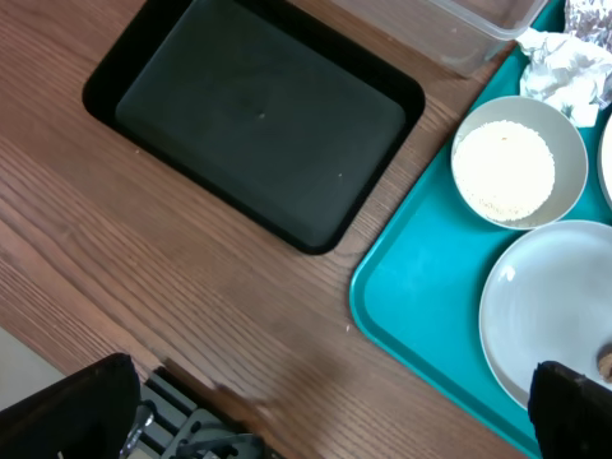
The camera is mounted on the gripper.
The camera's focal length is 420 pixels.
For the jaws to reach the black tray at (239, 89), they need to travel 10 cm to the left, 2 cm up and 36 cm forward.
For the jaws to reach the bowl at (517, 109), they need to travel 17 cm to the right, 1 cm up and 32 cm forward.
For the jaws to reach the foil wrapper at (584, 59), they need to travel 23 cm to the right, 5 cm up and 33 cm forward.
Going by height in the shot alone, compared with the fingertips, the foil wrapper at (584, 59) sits higher.
